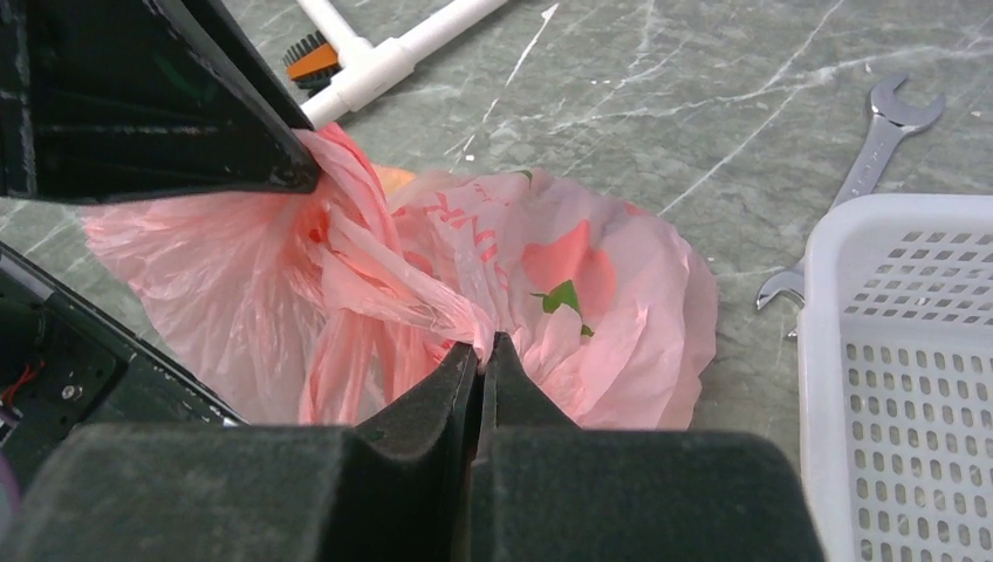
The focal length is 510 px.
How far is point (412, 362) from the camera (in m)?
0.156
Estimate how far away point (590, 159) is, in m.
0.397
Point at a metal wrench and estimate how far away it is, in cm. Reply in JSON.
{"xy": [901, 120], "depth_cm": 35.9}
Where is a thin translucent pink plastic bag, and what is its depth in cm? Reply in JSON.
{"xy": [274, 281], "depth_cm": 19.5}
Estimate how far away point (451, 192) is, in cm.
22.2
